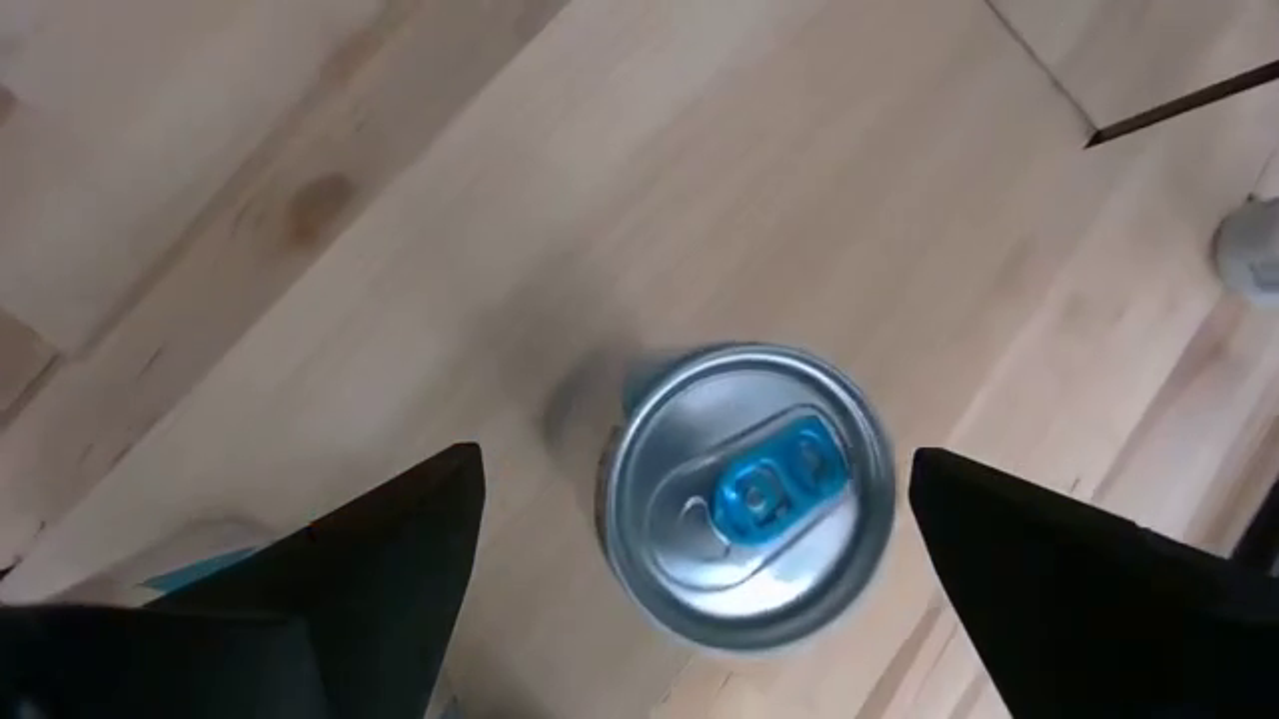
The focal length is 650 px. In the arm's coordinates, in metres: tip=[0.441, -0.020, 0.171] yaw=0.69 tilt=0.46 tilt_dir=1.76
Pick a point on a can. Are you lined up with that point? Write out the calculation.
Can: pixel (748, 486)
Going straight down, the gripper lands at: (711, 469)
Gap right in the picture ~ 0.007 m
Gap up in the picture ~ -0.003 m
Picture right, in the arm's axes = (cos(yaw), sin(yaw)) = (cos(0.69), sin(0.69)) = (0.771, 0.637)
Picture up, in the arm's axes = (-sin(yaw), cos(yaw)) = (-0.637, 0.771)
Move = gap right * picture right + gap up * picture up = 0.007 * (0.771, 0.637) + (-0.003) * (-0.637, 0.771) = (0.007, 0.002) m
Goal = tip + move = (0.441, -0.020) + (0.007, 0.002) = (0.448, -0.018) m
Distance to move = sqrt(0.007**2 + 0.002**2) = 0.007 m
Lined up (within 0.02 m)? 0.007 < 0.02, so yes
